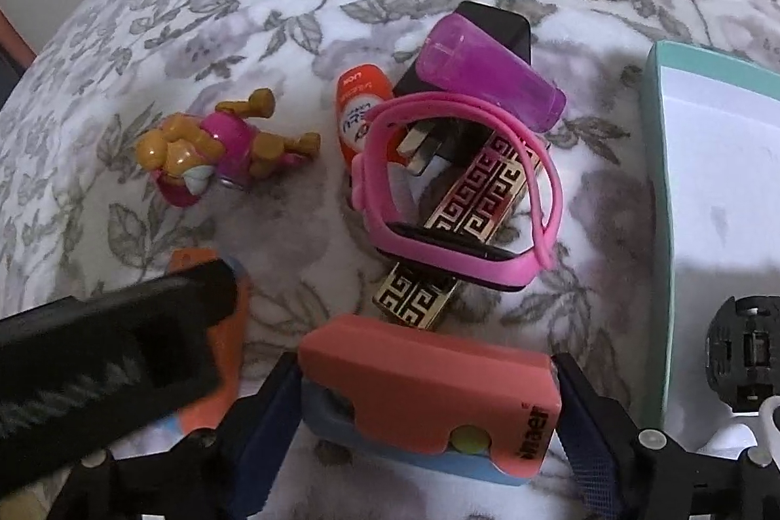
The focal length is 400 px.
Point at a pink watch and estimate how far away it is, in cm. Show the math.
Location: (452, 254)
Edge pixels: (436, 272), (483, 100)
Apparent size = sqrt((483 - 436)^2 + (272 - 100)^2) = 178 px
Actual size: about 4.8 cm
Distance from the camera = focal length * actual size / apparent size = 400 * 4.8 / 178 = 10.8 cm
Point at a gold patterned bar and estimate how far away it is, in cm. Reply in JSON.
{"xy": [485, 195], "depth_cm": 13.0}
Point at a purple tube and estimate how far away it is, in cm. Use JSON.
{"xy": [460, 59], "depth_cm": 9.3}
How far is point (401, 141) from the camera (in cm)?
13.3
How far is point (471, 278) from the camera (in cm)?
10.5
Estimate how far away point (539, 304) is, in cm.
12.9
